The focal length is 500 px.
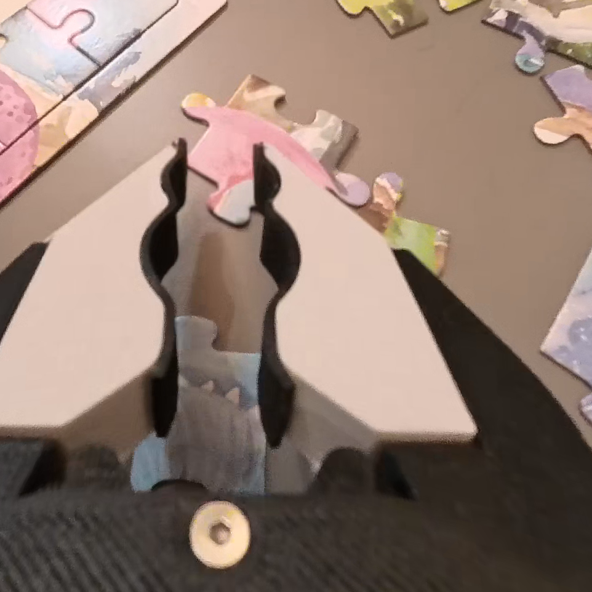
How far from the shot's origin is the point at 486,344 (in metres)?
0.083

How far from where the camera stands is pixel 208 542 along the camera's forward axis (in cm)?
5.7

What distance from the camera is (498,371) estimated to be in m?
0.080

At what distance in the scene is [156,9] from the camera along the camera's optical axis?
0.582 feet

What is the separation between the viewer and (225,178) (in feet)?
0.550

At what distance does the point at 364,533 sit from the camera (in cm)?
5.8

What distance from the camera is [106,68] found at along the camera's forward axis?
6.69 inches

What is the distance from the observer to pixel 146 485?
0.487 feet

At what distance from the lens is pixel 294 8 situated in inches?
7.37

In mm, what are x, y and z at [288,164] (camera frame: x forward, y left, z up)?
(117, 2, 33)

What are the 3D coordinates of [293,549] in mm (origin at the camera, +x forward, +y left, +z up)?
(56, 1, -24)

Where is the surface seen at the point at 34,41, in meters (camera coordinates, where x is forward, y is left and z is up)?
(0.168, 0.104, 0.100)
